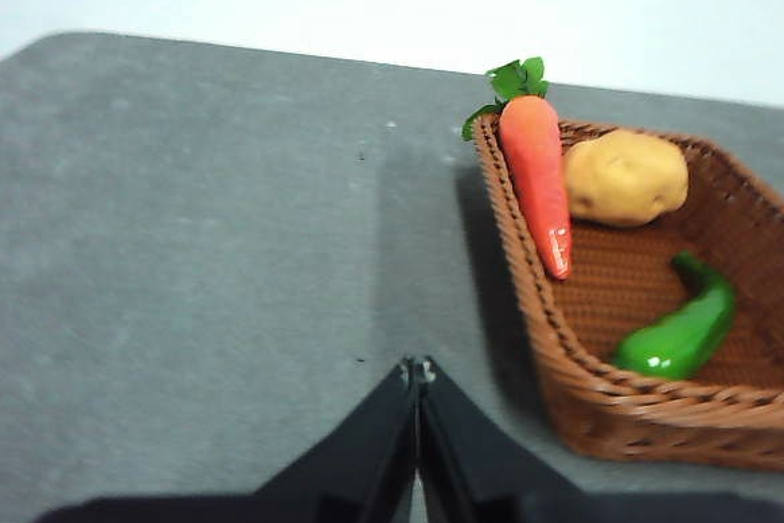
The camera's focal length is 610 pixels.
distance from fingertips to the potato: 12.3 in
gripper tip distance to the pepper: 8.2 in
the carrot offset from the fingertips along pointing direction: 10.5 in
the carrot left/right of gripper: Right
